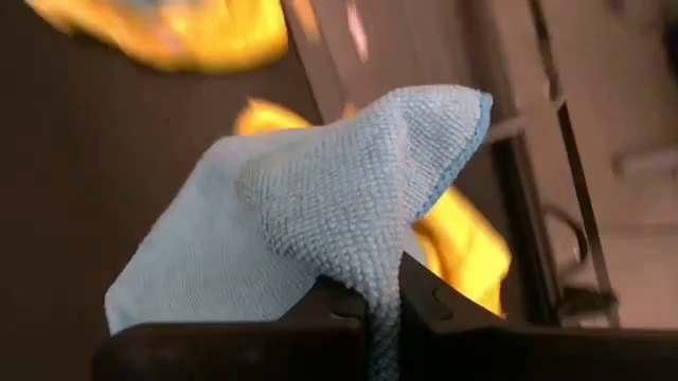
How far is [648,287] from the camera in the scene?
1548 millimetres

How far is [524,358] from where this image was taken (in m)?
0.04

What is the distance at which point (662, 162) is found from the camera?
155.5 centimetres

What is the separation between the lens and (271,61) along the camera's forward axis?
30.2 centimetres

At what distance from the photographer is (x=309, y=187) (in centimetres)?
8.8

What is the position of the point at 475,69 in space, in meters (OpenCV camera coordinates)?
(0.140, -0.130, 0.360)

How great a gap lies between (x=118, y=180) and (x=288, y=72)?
164 millimetres

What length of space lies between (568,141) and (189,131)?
1.66 meters

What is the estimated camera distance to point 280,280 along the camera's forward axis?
97 millimetres

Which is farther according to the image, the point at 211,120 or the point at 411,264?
the point at 211,120

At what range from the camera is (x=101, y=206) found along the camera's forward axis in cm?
25.6

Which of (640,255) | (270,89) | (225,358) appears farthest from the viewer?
(640,255)

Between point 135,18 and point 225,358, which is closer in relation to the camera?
point 225,358

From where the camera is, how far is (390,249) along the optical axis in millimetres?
76

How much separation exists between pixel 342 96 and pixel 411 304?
0.27 meters

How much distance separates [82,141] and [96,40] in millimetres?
80

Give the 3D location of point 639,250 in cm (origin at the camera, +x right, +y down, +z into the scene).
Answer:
(135.5, 26.1, 154.9)

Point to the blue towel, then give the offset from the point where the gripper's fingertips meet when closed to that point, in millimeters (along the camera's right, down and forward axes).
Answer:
[373, 277], offset (-4, -1, -37)
